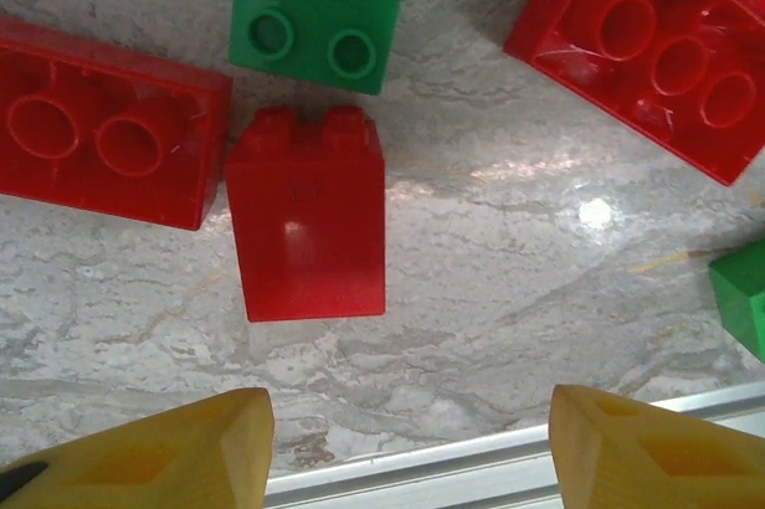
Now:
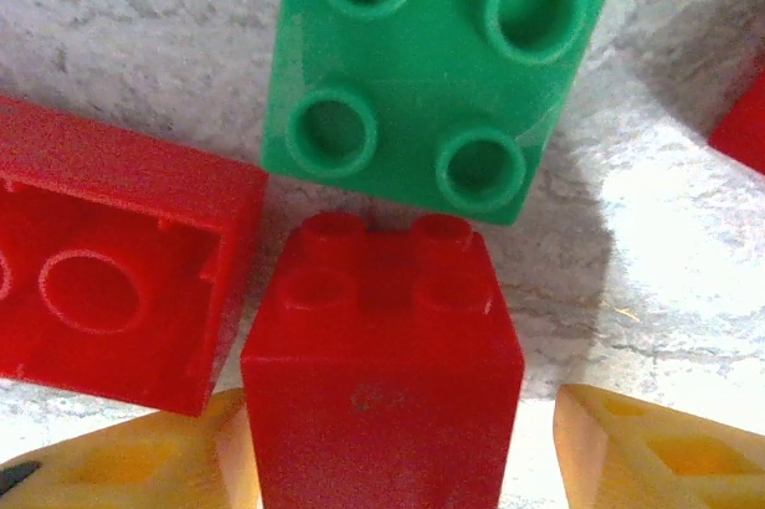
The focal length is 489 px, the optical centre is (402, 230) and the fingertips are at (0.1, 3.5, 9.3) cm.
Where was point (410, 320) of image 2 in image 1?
[322, 148]
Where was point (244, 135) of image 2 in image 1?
[214, 58]
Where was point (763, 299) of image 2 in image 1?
[567, 163]
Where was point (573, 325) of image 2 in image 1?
[444, 188]
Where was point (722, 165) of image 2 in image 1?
[522, 69]
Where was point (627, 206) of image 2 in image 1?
[467, 99]
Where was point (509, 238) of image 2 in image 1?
[393, 124]
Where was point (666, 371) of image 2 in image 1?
[513, 221]
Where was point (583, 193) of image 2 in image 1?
[437, 90]
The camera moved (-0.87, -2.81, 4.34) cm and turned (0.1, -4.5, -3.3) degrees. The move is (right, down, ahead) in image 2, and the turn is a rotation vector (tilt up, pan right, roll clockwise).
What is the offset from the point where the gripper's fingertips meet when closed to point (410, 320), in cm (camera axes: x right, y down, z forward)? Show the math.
In image 1: (322, 148)
Lens distortion: small
Without the rotation = (322, 148) rotated by (-0.1, 4.5, 3.3) degrees = (366, 146)
Parallax in y = 146 − 320 = -174 px
Pixels from centre = 146 − 230 = -84 px
Depth = (focal length × move down − pixels from centre × move ahead) / parallax = (489 × (-2.81) − (-84) × 4.34) / (-174) = (-1374.09 − (-364.56)) / (-174) = -1009.53 / (-174) = 5.8 cm
Right of the camera = (x − centre x) × depth / focal length = (410 − 402) × 5.8 / 489 = 0.1 cm
Down from the camera = (y − centre y) × depth / focal length = (320 − 230) × 5.8 / 489 = 1.1 cm
Offset = (right, down, depth) − fingertips = (0.1, 1.1, 5.8) − (0.1, 3.5, 9.3) = (0.0, -2.4, -3.5) cm
Between the fingers? no
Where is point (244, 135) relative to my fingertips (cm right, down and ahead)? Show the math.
In image 1: (214, 58)
Lens distortion: small
Without the rotation = (214, 58) rotated by (-0.1, 4.5, 3.3) degrees = (267, 54)
Parallax in y = 54 − 135 = -81 px
Pixels from centre = 54 − 230 = -176 px
Depth = (focal length × move down − pixels from centre × move ahead) / parallax = (489 × (-2.81) − (-176) × 4.34) / (-81) = (-1374.09 − (-763.84)) / (-81) = -610.25 / (-81) = 7.5 cm
Right of the camera = (x − centre x) × depth / focal length = (244 − 402) × 7.5 / 489 = -2.4 cm
Down from the camera = (y − centre y) × depth / focal length = (135 − 230) × 7.5 / 489 = -1.5 cm
Offset = (right, down, depth) − fingertips = (-2.4, -1.5, 7.5) − (0.1, 3.5, 9.3) = (-2.5, -5.0, -1.8) cm
Between the fingers? no
